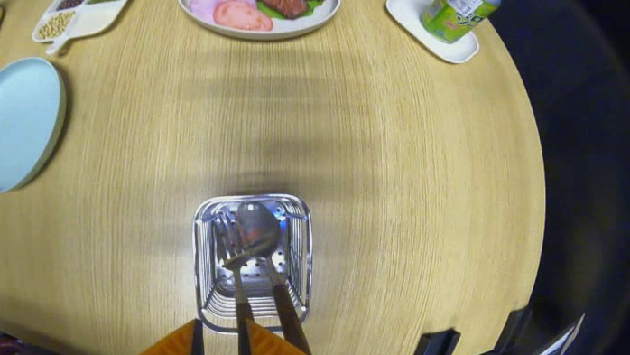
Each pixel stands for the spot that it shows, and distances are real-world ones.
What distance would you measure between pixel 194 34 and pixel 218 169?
0.194 metres

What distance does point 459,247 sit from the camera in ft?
1.055

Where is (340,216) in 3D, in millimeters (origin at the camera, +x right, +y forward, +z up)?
(27, 295, -43)

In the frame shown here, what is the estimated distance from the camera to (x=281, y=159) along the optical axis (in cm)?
29.1

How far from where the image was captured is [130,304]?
238 millimetres

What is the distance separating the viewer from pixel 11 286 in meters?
0.201

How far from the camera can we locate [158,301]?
24.6cm

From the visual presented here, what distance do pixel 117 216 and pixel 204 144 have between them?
0.410 feet

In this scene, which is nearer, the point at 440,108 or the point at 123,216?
the point at 123,216

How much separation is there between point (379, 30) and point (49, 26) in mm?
471

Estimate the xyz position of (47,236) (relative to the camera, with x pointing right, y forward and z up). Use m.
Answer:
(-0.297, 0.226, -0.072)

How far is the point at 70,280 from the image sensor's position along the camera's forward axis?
226 millimetres

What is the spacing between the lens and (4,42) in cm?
23.8

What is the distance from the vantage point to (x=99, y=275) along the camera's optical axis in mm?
235

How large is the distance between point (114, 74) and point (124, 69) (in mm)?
14

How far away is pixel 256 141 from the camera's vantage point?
289mm

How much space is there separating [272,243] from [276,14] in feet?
0.976

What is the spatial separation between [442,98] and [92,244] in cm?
46.0

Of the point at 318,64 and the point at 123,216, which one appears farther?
the point at 318,64

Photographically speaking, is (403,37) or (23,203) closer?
(23,203)

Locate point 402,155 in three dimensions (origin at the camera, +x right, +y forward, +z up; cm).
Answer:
(9.8, 31.9, 2.8)
